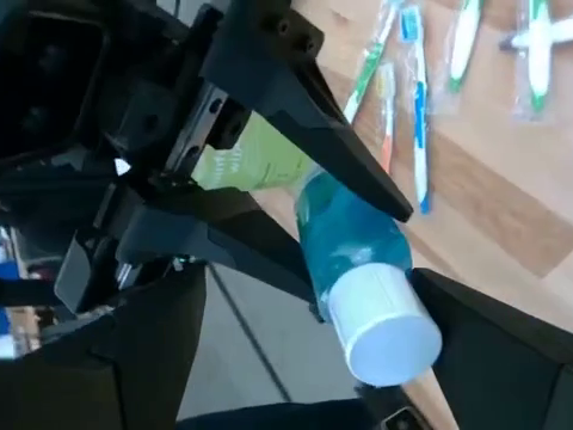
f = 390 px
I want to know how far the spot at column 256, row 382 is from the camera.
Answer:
2254 millimeters.
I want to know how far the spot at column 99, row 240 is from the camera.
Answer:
148 millimeters.
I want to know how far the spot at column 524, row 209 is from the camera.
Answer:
304 millimeters.
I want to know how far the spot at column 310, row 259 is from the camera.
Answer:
123 millimeters.
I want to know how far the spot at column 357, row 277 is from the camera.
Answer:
97 millimeters.
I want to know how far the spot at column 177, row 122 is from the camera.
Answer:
137 millimeters.
